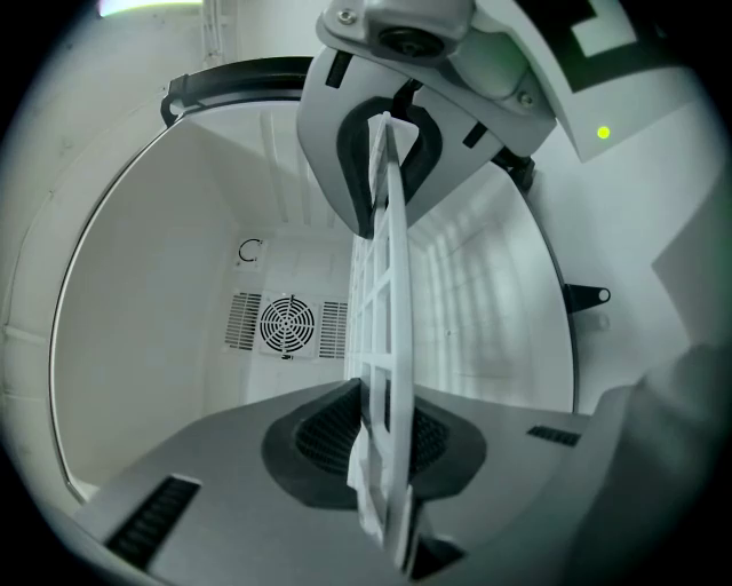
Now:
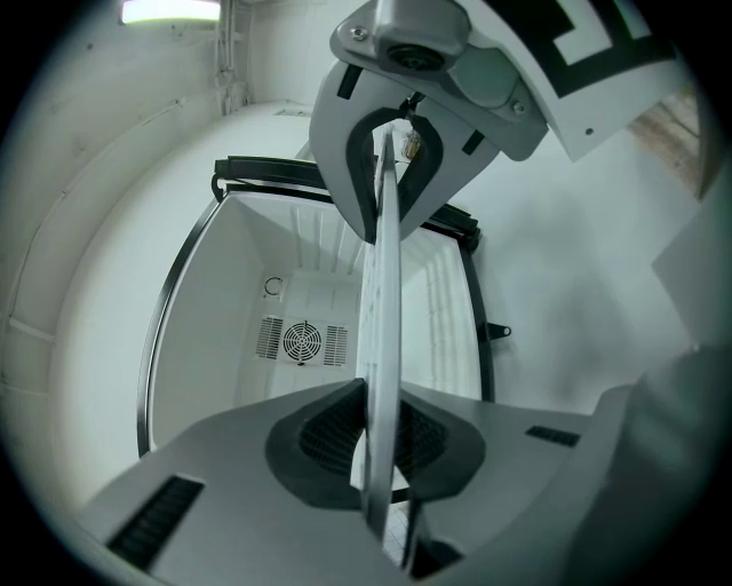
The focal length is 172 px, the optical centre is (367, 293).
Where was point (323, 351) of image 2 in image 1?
[317, 338]
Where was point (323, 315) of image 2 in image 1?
[317, 287]
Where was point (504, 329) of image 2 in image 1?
[600, 291]
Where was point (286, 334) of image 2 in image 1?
[264, 315]
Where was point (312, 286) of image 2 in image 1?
[303, 248]
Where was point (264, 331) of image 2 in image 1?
[236, 311]
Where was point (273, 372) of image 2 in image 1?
[249, 368]
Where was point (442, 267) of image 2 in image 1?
[489, 209]
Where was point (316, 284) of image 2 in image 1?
[308, 245]
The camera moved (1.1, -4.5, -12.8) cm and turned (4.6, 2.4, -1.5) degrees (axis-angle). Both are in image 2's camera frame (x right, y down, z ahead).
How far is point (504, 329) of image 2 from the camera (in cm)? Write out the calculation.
In image 1: (600, 291)
Lens distortion: too large to triangulate
Estimated depth ≈ 23.3 cm
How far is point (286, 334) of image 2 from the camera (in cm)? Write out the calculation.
In image 1: (264, 315)
Lens distortion: too large to triangulate
Estimated depth ≈ 37.0 cm
